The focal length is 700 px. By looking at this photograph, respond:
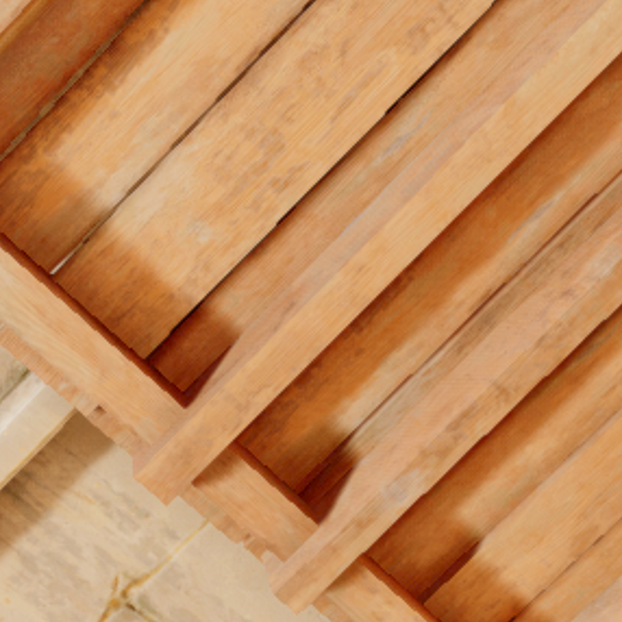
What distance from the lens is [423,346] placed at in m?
1.71

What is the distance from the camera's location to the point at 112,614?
188 cm

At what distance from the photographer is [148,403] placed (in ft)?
4.83

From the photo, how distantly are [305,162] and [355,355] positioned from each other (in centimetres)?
47

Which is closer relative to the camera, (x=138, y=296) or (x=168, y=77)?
(x=168, y=77)

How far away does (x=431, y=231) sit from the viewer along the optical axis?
1.47 m

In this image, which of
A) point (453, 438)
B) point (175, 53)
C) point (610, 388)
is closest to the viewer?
point (175, 53)

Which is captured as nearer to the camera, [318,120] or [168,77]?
[168,77]

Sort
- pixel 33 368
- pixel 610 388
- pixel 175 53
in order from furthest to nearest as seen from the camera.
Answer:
pixel 610 388
pixel 33 368
pixel 175 53

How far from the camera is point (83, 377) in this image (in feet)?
4.66

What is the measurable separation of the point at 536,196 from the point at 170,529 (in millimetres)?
1221

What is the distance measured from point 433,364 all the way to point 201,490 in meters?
0.61

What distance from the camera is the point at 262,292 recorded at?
5.15ft

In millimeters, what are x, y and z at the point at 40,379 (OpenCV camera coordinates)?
(-628, 156, 1535)

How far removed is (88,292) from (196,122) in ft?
1.55

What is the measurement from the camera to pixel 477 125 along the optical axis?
1.46 m

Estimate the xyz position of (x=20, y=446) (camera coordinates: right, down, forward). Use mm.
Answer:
(-675, 311, 1543)

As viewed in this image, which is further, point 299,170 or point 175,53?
point 299,170

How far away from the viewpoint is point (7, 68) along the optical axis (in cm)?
129

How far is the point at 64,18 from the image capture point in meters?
1.30

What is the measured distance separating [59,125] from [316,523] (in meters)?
1.06

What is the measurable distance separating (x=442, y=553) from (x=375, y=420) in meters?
0.43

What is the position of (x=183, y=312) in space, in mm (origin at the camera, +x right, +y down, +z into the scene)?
(-291, -2, 1523)
